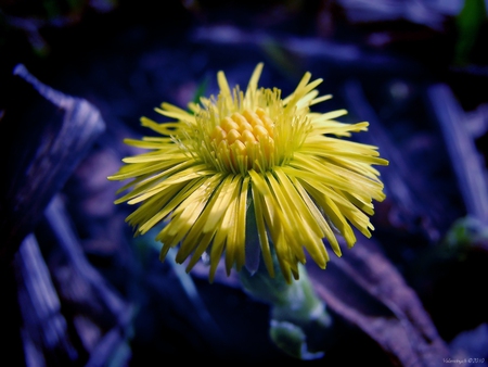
Width-wise, the yellow flower comes in at 0.025 meters.
The yellow disc florets near (x=244, y=140) and the yellow flower near (x=252, y=177) are 0.004 meters apart.
